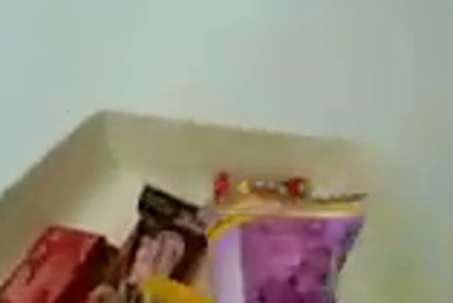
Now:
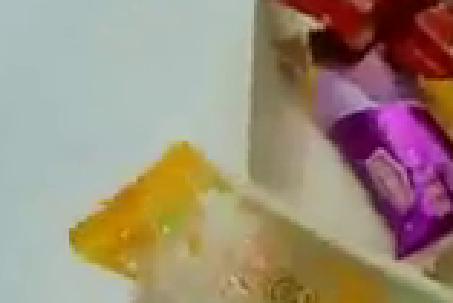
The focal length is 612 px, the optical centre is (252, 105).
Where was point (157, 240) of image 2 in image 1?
out of view
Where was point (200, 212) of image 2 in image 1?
out of view
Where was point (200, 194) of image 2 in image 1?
out of view
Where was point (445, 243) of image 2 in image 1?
out of view
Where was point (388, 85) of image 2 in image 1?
out of view
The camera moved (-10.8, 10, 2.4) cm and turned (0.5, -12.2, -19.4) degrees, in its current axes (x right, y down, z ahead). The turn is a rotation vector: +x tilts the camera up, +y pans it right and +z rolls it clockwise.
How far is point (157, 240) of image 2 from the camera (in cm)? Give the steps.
In image 1: out of view, so can't triangulate
Depth by eye ≈ 14.5 cm
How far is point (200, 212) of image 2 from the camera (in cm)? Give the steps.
In image 1: out of view, so can't triangulate
Depth by eye ≈ 14.7 cm
